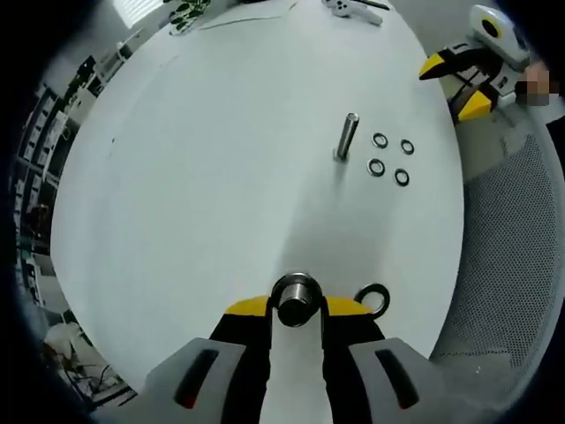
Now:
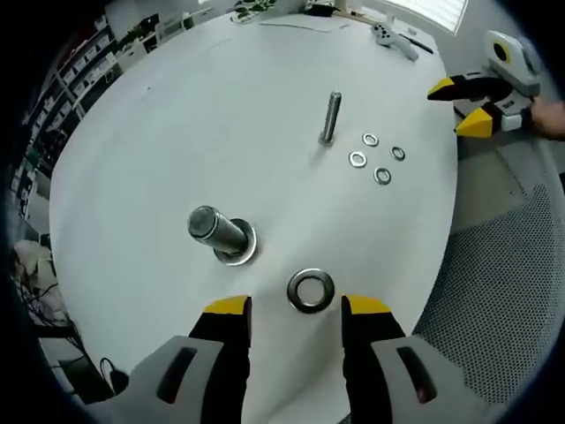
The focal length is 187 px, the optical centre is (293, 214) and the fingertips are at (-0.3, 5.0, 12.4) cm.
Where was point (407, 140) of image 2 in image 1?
[409, 127]
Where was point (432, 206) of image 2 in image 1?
[446, 191]
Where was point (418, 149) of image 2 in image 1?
[420, 135]
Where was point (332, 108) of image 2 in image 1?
[348, 129]
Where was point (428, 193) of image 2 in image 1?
[440, 179]
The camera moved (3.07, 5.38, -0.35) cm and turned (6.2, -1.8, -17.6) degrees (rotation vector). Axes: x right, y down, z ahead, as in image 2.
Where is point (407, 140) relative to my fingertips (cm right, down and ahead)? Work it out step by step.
Same point in image 1: (409, 127)
Lens distortion: too large to triangulate
Estimated depth ≈ 18.6 cm
Right of the camera ≈ 13.9 cm
Down from the camera ≈ -9.2 cm
From the fingertips = (right, down, depth) − fingertips = (13.9, -9.2, 18.6) − (-0.3, 5.0, 12.4) = (14.2, -14.2, 6.2) cm
Between the fingers? no
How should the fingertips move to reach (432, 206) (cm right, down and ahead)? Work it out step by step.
Same point in image 1: (446, 191)
Lens distortion: too large to triangulate
Estimated depth ≈ 15.9 cm
Right of the camera ≈ 14.7 cm
Down from the camera ≈ -0.9 cm
From the fingertips = (right, down, depth) − fingertips = (14.7, -0.9, 15.9) − (-0.3, 5.0, 12.4) = (15.0, -5.9, 3.5) cm
Between the fingers? no
